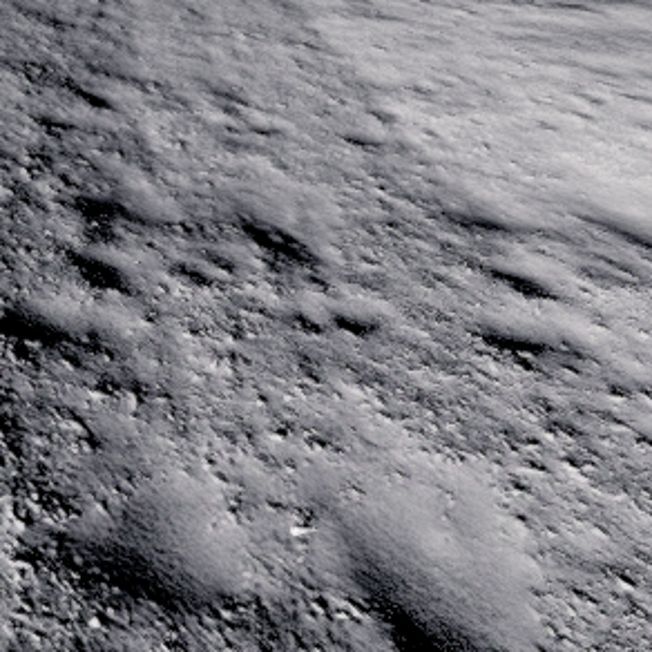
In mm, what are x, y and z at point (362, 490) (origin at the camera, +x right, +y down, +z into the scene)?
(195, 1068, 5069)

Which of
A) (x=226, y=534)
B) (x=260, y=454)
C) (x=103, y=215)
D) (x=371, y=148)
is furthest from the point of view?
(x=371, y=148)

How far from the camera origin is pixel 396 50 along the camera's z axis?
42.7ft

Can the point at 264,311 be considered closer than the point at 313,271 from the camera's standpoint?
Yes

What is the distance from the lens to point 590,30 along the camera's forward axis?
14.8m

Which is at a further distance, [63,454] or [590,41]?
[590,41]

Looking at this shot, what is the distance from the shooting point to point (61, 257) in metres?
6.27

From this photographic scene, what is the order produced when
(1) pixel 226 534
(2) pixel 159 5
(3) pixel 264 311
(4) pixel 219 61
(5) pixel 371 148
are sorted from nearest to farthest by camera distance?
1. (1) pixel 226 534
2. (3) pixel 264 311
3. (5) pixel 371 148
4. (4) pixel 219 61
5. (2) pixel 159 5

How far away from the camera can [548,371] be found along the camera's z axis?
6543mm

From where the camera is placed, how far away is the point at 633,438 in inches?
240

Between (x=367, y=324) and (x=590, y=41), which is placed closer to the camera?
(x=367, y=324)

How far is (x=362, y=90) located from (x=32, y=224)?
6.51 m

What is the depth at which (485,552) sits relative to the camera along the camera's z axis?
4922 mm

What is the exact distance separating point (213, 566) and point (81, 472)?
1.03 m

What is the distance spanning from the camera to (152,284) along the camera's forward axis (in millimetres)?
6337

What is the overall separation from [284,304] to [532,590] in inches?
115

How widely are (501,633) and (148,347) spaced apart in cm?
304

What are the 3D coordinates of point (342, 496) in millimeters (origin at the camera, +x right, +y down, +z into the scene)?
(62, 1100, 4984)

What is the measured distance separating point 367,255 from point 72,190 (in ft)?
10.5

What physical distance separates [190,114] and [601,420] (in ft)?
20.7

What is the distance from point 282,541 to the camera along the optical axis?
4599 millimetres

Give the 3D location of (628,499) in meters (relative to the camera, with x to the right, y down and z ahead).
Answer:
(1.98, 1.13, 5.58)

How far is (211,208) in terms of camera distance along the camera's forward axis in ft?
25.1
